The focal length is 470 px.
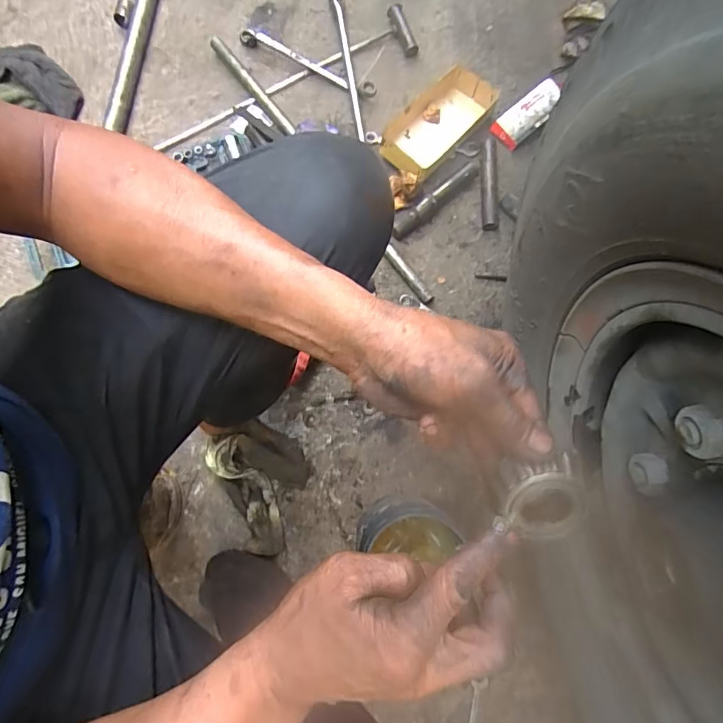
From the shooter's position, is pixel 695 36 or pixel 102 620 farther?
pixel 102 620

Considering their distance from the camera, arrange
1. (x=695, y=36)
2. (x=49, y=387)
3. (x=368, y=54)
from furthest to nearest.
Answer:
(x=368, y=54) > (x=49, y=387) > (x=695, y=36)

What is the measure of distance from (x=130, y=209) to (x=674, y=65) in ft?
0.94

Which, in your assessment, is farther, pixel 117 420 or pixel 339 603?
pixel 117 420

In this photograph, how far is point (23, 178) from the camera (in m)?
0.27

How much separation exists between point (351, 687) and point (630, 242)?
0.30 metres

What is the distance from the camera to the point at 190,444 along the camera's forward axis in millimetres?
721

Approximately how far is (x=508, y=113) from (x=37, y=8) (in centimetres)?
83.9

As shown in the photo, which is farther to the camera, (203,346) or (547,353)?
(547,353)

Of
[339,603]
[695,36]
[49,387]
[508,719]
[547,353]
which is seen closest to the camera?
[695,36]

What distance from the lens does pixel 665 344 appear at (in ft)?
1.11

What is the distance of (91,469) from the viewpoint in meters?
0.37

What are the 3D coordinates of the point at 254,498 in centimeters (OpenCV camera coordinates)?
(-15.7, 20.1, 69.6)

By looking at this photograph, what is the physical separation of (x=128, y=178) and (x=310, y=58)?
679 millimetres

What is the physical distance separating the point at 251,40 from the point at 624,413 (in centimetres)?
84.0

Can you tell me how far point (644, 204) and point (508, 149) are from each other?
63.9 cm

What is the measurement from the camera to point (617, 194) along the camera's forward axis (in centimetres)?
27.9

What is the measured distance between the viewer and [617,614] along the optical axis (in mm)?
462

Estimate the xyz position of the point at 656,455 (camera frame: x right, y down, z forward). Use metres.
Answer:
(0.247, 0.079, 0.397)

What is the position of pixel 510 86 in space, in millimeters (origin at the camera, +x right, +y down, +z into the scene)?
(268, -493, 852)

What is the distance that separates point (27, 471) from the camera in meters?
0.33

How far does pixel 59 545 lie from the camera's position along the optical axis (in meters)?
0.34

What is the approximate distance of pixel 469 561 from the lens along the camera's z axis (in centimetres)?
26.1
